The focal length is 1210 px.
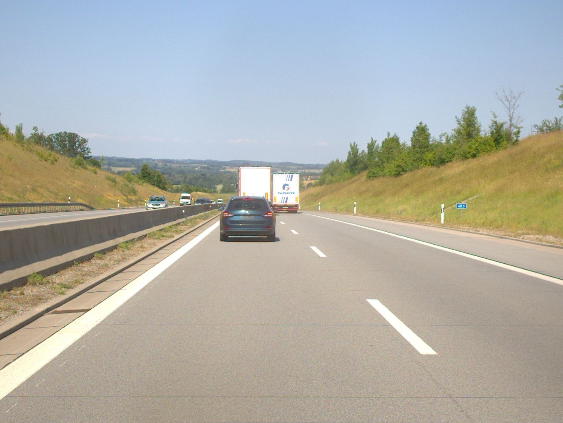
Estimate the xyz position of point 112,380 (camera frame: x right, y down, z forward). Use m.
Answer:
(-1.38, 1.37, 9.82)

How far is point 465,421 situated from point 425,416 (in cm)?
30

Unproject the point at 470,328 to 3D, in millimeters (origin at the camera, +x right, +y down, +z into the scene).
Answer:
(2170, 1329, 13821)

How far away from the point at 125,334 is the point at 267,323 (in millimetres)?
1936

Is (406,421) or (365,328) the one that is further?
(365,328)

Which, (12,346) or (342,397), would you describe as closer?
(342,397)

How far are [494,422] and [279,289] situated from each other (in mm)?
11204

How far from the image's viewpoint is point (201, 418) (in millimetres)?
8203

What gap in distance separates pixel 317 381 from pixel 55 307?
685 centimetres

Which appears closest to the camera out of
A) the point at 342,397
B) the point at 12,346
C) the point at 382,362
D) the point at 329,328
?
the point at 342,397

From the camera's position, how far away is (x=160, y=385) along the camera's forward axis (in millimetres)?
9536

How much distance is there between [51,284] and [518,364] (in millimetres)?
9897

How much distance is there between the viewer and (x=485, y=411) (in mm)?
8540

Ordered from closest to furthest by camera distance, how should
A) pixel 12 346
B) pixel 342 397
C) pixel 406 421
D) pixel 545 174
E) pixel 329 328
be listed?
1. pixel 406 421
2. pixel 342 397
3. pixel 12 346
4. pixel 329 328
5. pixel 545 174

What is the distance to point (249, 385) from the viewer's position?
9621mm

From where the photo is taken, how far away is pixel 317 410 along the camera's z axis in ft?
27.9

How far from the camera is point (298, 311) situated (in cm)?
1558

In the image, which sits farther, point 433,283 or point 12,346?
point 433,283

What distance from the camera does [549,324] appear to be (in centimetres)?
1427

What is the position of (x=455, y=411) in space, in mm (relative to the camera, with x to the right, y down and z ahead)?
(1230, 1397, 8519)

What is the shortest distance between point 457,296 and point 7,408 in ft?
34.9

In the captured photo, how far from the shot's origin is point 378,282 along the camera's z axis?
67.7ft

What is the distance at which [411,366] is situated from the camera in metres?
10.7
